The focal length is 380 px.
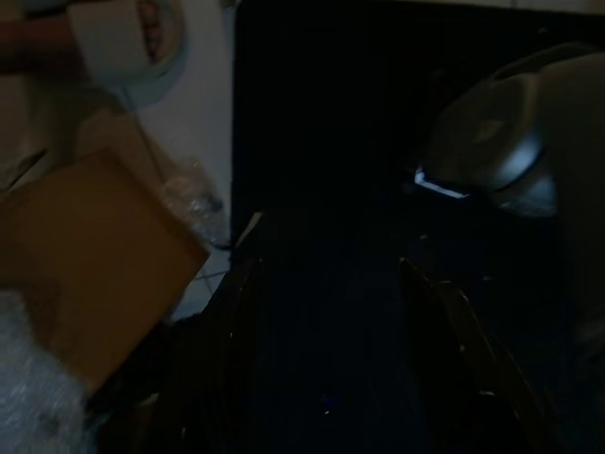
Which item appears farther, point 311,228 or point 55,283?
point 311,228

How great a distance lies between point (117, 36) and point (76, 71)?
0.097 m

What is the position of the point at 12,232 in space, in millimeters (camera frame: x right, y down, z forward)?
(-380, 7, 485)

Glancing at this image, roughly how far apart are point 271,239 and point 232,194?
0.123 m

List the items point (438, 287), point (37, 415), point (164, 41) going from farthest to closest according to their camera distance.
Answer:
point (164, 41) → point (37, 415) → point (438, 287)

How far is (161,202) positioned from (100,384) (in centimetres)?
30.8

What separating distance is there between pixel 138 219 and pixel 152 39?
0.301 meters

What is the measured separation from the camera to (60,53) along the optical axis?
590 millimetres

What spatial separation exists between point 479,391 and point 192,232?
708mm

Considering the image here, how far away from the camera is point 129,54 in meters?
0.609

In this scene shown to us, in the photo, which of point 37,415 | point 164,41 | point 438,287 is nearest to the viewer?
point 438,287

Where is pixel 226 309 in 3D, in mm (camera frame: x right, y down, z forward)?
(-15, 17, 76)

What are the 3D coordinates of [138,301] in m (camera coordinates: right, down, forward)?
(-0.253, 0.115, 0.575)

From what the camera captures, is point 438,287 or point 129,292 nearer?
point 438,287

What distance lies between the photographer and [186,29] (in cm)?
64.1

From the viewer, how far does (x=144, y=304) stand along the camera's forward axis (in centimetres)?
58.0

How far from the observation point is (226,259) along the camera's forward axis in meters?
0.788

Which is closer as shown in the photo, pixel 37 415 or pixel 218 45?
pixel 37 415

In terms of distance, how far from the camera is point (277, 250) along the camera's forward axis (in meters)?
0.786

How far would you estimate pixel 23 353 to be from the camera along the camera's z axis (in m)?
0.441

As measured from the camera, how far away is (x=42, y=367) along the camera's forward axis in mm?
451

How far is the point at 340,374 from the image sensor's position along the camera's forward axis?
87.2cm

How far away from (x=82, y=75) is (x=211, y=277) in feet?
1.435
